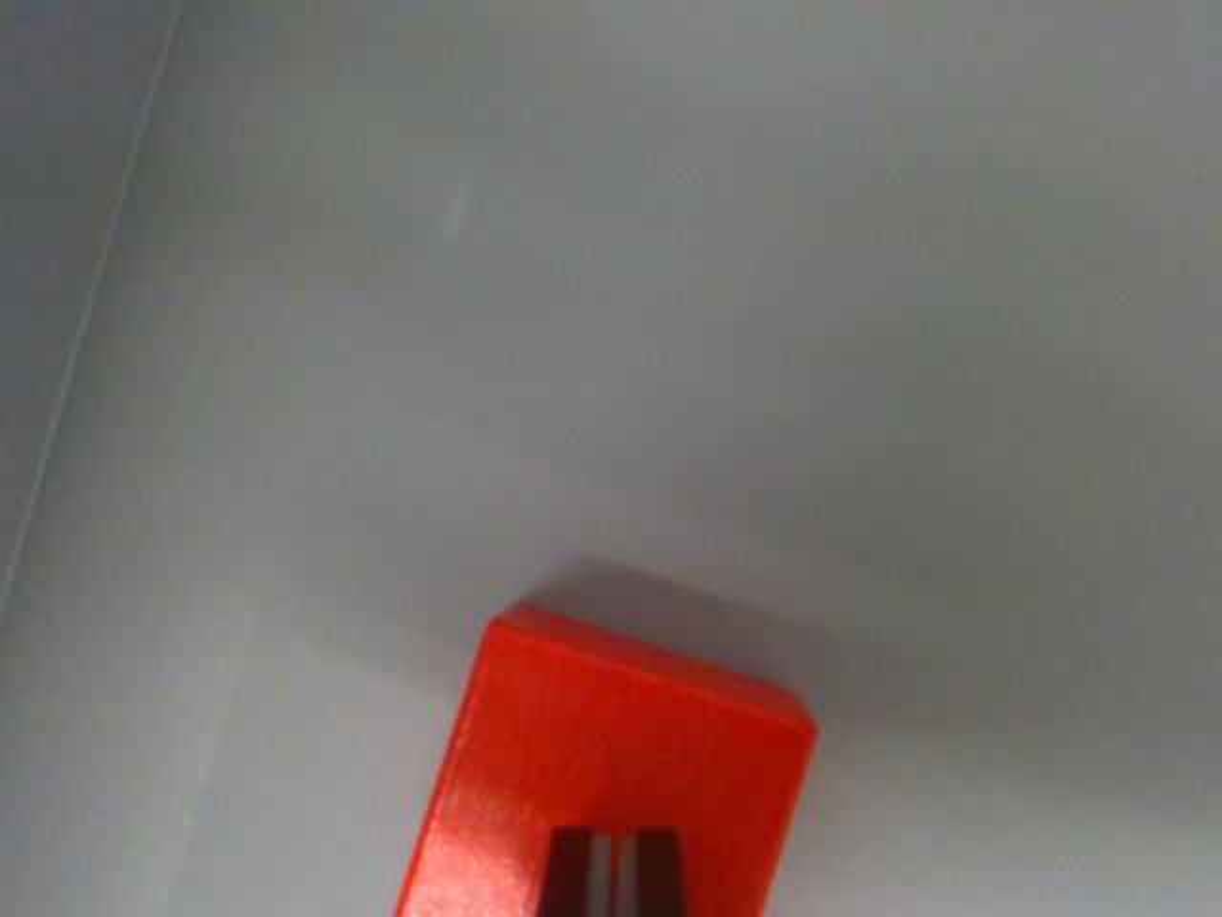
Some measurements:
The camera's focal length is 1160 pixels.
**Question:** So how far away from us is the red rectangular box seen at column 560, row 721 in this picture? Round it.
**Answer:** 15 cm

